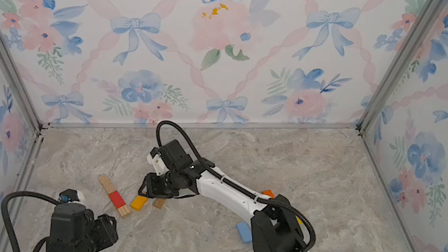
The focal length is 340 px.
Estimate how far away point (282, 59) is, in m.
1.069
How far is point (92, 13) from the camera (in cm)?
95.4
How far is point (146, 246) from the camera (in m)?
0.945
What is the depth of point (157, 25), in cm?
98.6
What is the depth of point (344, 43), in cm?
102.7
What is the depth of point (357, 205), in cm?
103.3
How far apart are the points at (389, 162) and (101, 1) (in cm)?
102.1
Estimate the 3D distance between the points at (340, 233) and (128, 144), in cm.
71.8
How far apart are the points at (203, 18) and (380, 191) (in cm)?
75.4
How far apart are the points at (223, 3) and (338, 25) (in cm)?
34.0
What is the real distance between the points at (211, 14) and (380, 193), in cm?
74.7
